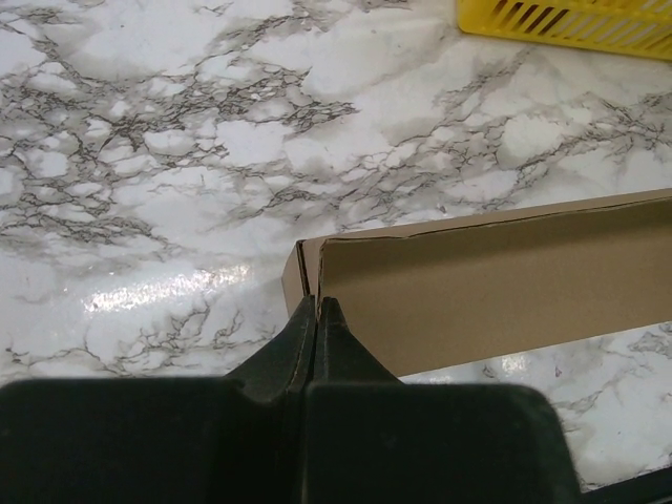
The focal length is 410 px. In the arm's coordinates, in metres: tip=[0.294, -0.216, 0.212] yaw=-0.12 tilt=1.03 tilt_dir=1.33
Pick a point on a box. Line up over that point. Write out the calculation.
Box: pixel (437, 294)
Where the gripper would land: (286, 314)
Gap right in the picture ≈ 0.062 m
Gap up in the picture ≈ 0.007 m
Picture right, in the arm's axes = (cos(yaw), sin(yaw)) = (cos(-0.12), sin(-0.12)) = (0.993, -0.120)
Picture up, in the arm's axes = (-sin(yaw), cos(yaw)) = (0.120, 0.993)
Move = gap right × picture right + gap up × picture up = 0.062 × (0.993, -0.120) + 0.007 × (0.120, 0.993) = (0.062, 0.000) m
New position = tip + move = (0.294, -0.216) + (0.062, 0.000) = (0.356, -0.216) m
Distance to move = √(0.062² + 0.000²) = 0.062 m
Lined up already (within 0.02 m)? 0.062 ≥ 0.02, so no
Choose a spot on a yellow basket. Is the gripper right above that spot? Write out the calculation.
Yellow basket: pixel (624, 26)
Where the gripper would land: (286, 314)
Gap right in the picture ≈ 0.300 m
Gap up in the picture ≈ 0.259 m
Picture right, in the arm's axes = (cos(yaw), sin(yaw)) = (cos(-0.12), sin(-0.12)) = (0.993, -0.120)
Picture up, in the arm's axes = (-sin(yaw), cos(yaw)) = (0.120, 0.993)
Move = gap right × picture right + gap up × picture up = 0.300 × (0.993, -0.120) + 0.259 × (0.120, 0.993) = (0.329, 0.221) m
New position = tip + move = (0.294, -0.216) + (0.329, 0.221) = (0.623, 0.005) m
Distance to move = √(0.329² + 0.221²) = 0.396 m
Lined up (within 0.02 m)? 0.396 ≥ 0.02, so no
